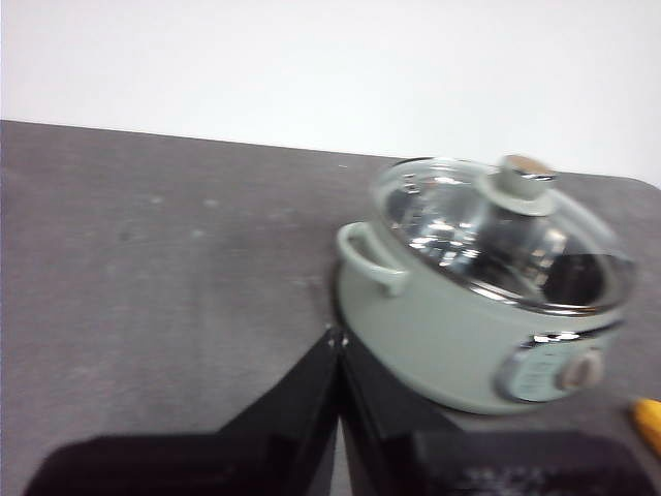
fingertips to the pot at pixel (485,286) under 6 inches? no
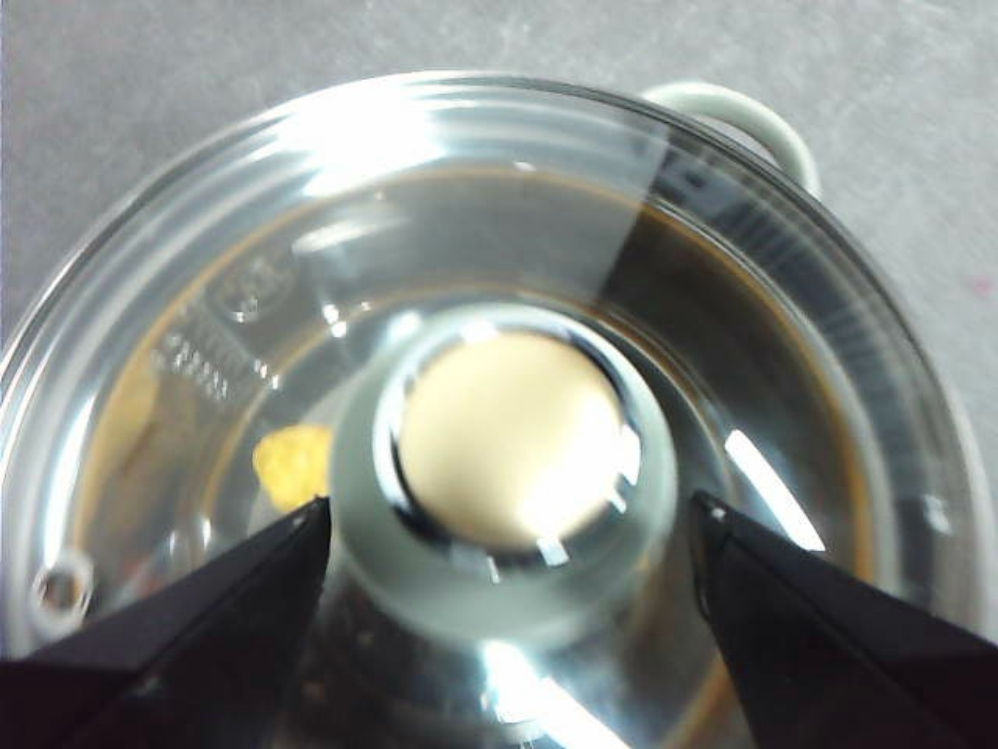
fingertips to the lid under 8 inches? yes
